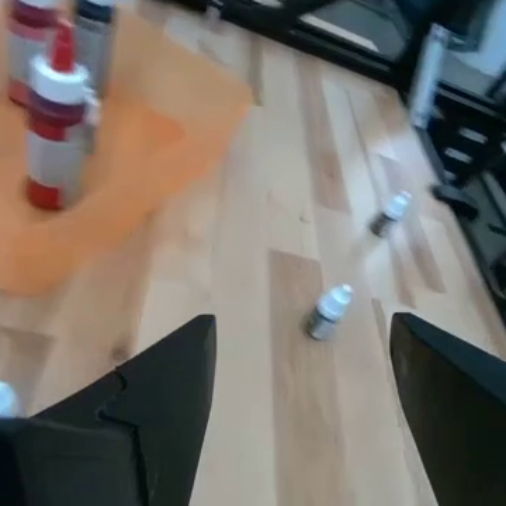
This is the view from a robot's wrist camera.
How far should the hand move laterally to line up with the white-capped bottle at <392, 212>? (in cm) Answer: 10.8 centimetres right to line up with the white-capped bottle at <392, 212>.
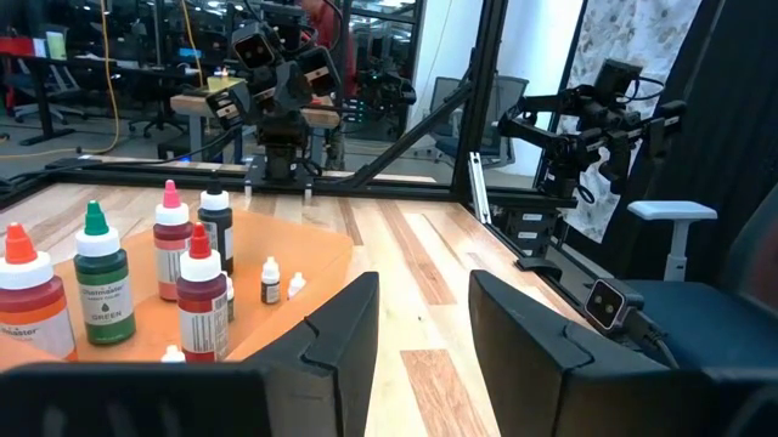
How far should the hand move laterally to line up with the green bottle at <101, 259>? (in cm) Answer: 23.5 centimetres left to line up with the green bottle at <101, 259>.
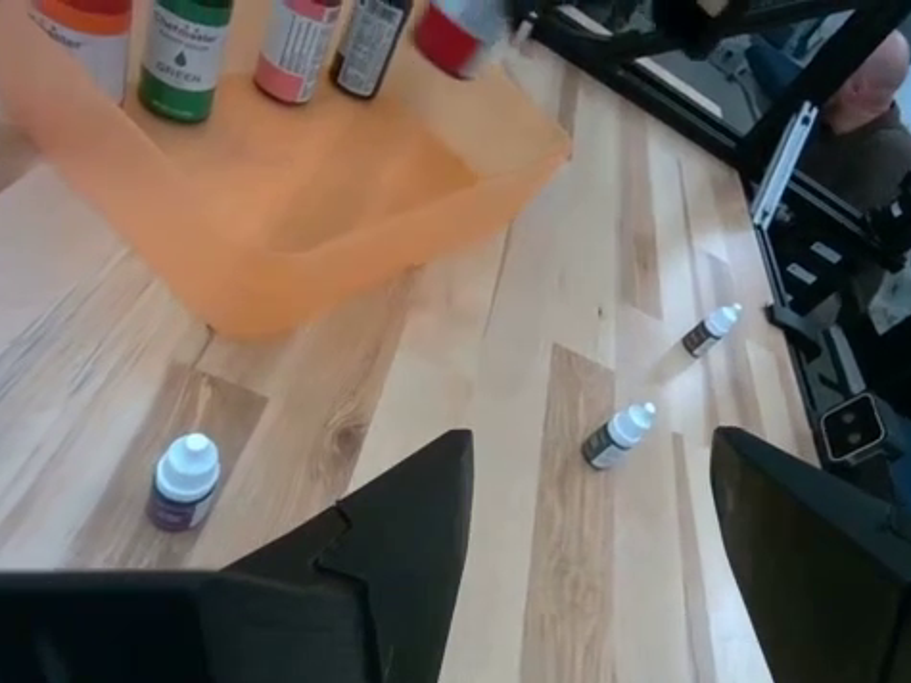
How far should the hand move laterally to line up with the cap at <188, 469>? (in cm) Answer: 12.1 centimetres left to line up with the cap at <188, 469>.
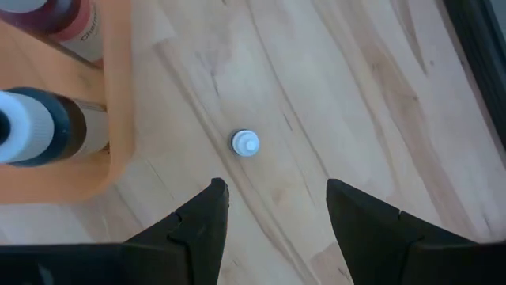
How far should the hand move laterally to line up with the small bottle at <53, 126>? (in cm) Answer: 9.5 centimetres left to line up with the small bottle at <53, 126>.
